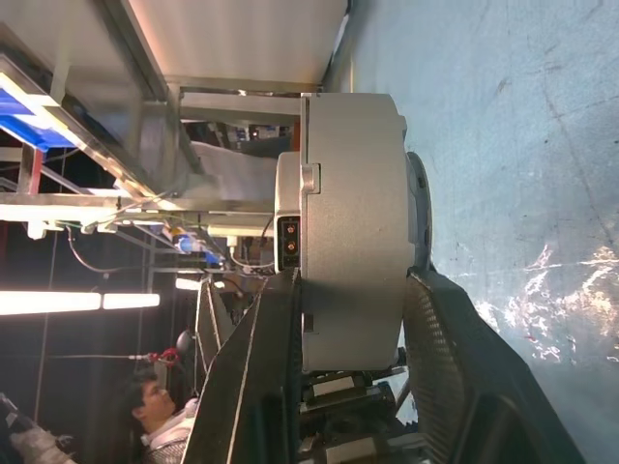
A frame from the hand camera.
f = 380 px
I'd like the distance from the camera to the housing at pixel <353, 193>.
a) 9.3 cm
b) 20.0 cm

a

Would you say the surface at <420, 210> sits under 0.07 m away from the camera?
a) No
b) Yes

a

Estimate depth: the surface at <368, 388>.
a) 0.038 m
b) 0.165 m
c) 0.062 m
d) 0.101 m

b

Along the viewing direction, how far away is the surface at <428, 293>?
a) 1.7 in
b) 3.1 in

b

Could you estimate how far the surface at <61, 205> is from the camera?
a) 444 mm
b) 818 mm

b

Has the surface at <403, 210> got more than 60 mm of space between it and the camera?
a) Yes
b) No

a

